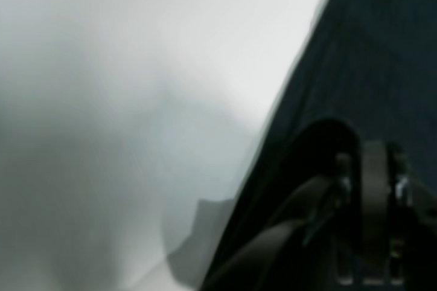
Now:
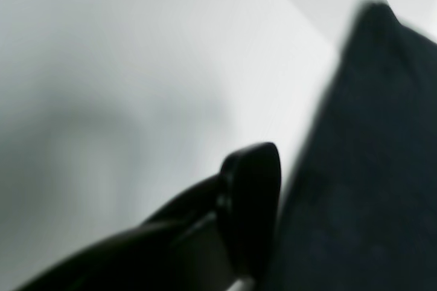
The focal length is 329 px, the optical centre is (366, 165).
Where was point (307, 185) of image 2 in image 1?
[311, 99]
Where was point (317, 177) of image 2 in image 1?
[321, 90]
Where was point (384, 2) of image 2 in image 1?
out of view
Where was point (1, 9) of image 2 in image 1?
out of view
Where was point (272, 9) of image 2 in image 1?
out of view
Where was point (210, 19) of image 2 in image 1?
out of view
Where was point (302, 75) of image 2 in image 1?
out of view
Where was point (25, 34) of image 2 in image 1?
out of view
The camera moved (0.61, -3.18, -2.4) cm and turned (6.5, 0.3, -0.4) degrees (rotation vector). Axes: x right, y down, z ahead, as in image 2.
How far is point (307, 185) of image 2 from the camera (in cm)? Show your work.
In image 1: (311, 99)
Lens distortion: small
With the camera's turn undone = (311, 99) rotated by (-6.5, -0.3, 0.4) degrees = (310, 137)
Disparity in y = 137 - 185 = -48 px
Pixels from centre = 137 - 165 = -28 px
Depth = (focal length * move down - pixels from centre * move ahead) / disparity = (329 * (-3.18) - (-28) * (-2.4)) / (-48) = (-1046.22 - 67.2) / (-48) = -1113.42 / (-48) = 23.2 cm
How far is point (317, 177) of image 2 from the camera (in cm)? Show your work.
In image 1: (321, 90)
Lens distortion: small
With the camera's turn undone = (321, 90) rotated by (-6.5, -0.3, 0.4) degrees = (321, 128)
Disparity in y = 128 - 177 = -49 px
Pixels from centre = 128 - 165 = -37 px
Depth = (focal length * move down - pixels from centre * move ahead) / disparity = (329 * (-3.18) - (-37) * (-2.4)) / (-49) = (-1046.22 - 88.8) / (-49) = -1135.02 / (-49) = 23.2 cm
